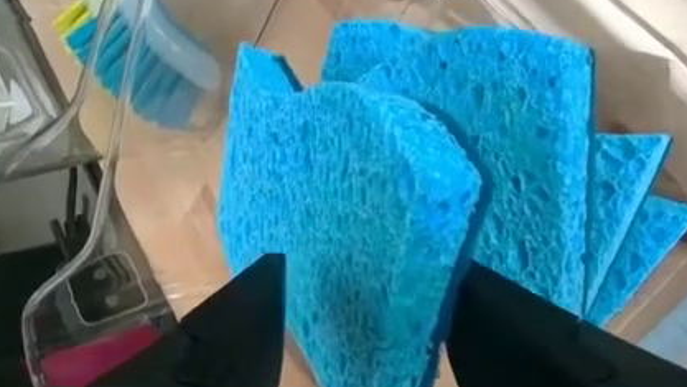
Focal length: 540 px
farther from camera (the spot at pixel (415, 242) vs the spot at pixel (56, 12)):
spot at pixel (56, 12)
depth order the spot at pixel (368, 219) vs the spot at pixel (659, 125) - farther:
spot at pixel (659, 125)
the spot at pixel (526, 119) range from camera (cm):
11.4
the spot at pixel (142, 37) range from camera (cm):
23.7
